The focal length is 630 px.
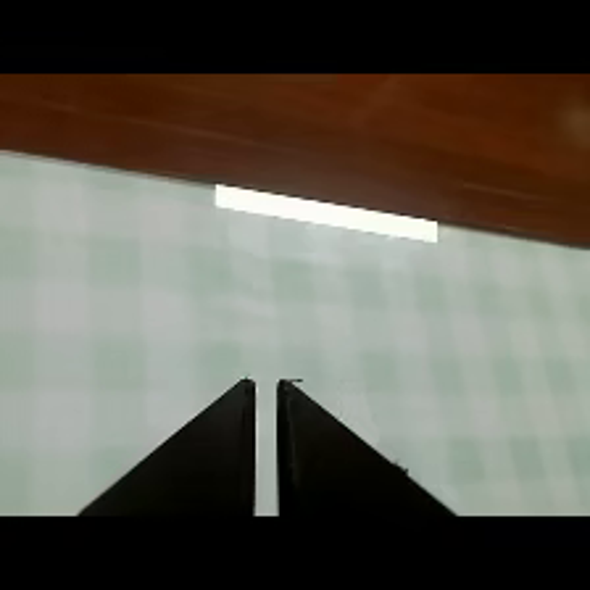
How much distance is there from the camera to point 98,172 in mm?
505

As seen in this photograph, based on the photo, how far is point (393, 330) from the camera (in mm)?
587

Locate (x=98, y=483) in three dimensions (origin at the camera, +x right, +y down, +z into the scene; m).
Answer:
(-0.117, 0.119, 0.421)

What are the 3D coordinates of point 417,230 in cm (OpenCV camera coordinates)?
(14.6, -7.7, 65.0)

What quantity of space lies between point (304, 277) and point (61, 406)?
235 millimetres

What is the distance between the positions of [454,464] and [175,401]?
26.2cm

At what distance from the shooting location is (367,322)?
1.889 feet

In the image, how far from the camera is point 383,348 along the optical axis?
0.57 meters

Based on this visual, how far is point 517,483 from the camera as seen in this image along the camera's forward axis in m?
0.59

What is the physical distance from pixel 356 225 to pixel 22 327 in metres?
0.32

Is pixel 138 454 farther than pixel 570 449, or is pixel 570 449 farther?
pixel 570 449

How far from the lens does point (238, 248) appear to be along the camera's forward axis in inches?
21.26

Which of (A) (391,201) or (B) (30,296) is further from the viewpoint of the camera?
(A) (391,201)

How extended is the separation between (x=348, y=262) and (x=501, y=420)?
0.698 feet

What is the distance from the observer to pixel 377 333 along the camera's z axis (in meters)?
0.58

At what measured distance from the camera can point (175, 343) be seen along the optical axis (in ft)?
1.58

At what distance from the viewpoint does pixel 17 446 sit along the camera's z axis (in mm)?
407

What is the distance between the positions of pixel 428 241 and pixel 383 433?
0.22 m

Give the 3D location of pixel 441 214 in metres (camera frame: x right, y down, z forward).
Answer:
(0.181, -0.099, 0.687)

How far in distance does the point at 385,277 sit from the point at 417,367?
0.296 feet
